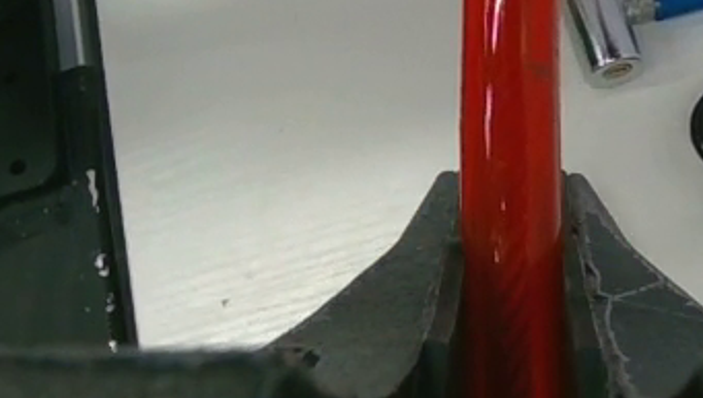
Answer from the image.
**Question:** Which would the camera see as farther away: pixel [516, 151] or pixel [248, 135]?
A: pixel [248, 135]
B: pixel [516, 151]
**Answer:** A

**Question:** How far is pixel [650, 77] from me, looking through this camera?
A: 34.3 cm
B: 64.2 cm
**Answer:** A

**Question:** How far from pixel [516, 151] is pixel [384, 223]?
A: 12.0 cm
B: 5.9 cm
C: 24.5 cm
**Answer:** C

**Question:** Work out how far pixel [675, 219] is from the camera's viewpoint.
A: 61.4 cm
B: 17.2 cm
C: 32.4 cm
D: 116.1 cm
**Answer:** C

**Question:** depth of pixel [384, 223]
A: 284.3 cm
B: 70.1 cm
C: 141.1 cm
D: 34.8 cm
**Answer:** D

